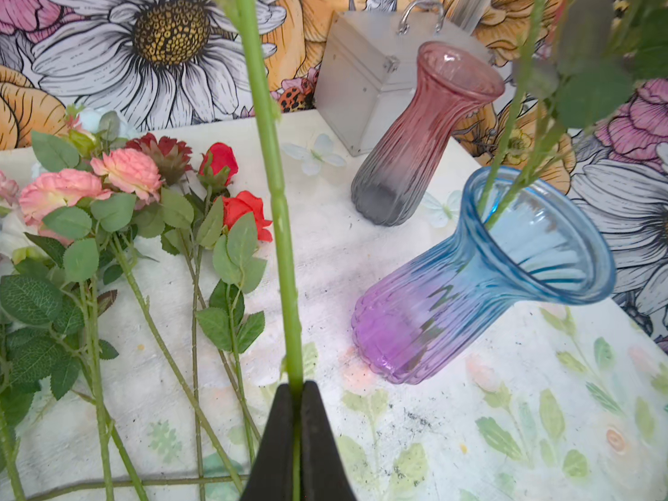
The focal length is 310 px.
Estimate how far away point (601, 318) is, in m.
0.459
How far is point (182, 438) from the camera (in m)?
0.274
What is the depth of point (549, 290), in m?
0.170
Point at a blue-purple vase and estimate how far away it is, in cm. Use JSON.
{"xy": [439, 314], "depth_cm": 25.2}
